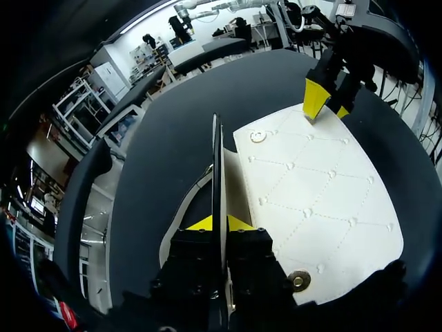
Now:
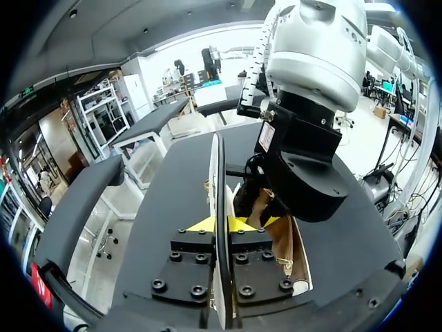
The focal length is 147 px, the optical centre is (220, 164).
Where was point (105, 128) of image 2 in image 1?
[89, 124]
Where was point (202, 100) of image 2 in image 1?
[178, 59]
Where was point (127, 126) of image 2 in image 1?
[109, 113]
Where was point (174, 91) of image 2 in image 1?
[150, 66]
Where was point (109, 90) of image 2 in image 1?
[83, 87]
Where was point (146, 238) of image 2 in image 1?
[129, 217]
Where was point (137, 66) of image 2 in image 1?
[106, 54]
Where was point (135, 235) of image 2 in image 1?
[117, 216]
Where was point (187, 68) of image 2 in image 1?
[158, 41]
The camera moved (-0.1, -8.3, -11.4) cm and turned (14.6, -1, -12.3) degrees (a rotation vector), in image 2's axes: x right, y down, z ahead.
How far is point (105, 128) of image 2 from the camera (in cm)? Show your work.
In image 1: (89, 124)
Lens distortion: too large to triangulate
Depth by eye ≈ 251.7 cm
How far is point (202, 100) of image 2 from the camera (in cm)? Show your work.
In image 1: (178, 59)
Lens distortion: too large to triangulate
Depth by eye ≈ 144.7 cm
